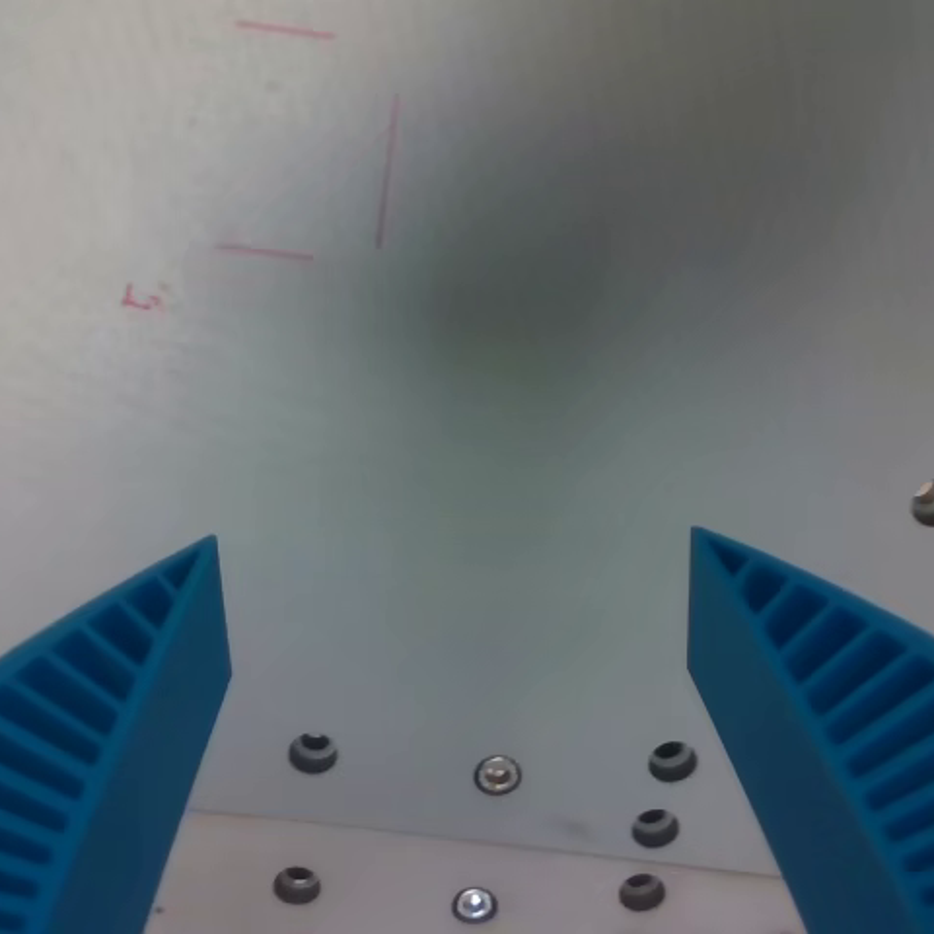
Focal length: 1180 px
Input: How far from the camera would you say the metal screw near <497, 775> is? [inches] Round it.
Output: 18
